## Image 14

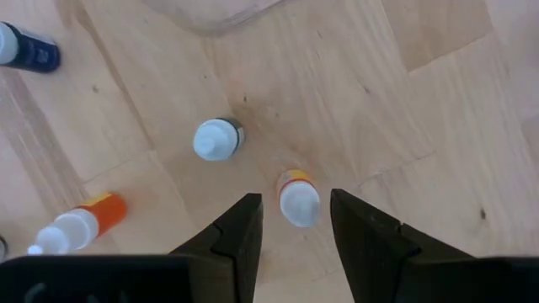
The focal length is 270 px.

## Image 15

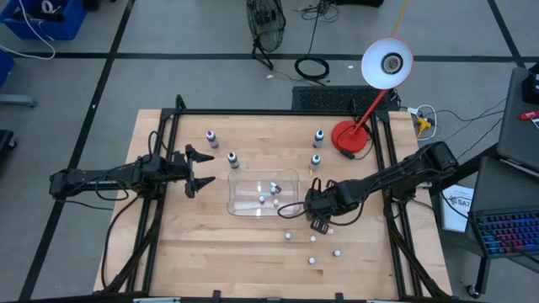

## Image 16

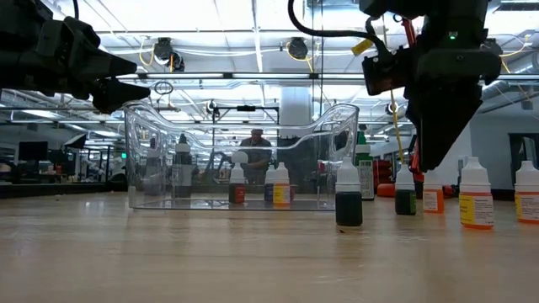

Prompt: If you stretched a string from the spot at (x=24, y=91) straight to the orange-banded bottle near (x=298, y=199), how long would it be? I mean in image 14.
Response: approx. 15.1 centimeters

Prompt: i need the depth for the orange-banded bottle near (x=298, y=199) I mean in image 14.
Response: approx. 11.0 centimeters

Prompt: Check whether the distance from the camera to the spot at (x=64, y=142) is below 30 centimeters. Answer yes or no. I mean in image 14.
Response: yes

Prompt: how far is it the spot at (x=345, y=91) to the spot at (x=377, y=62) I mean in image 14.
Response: approx. 2.3 centimeters

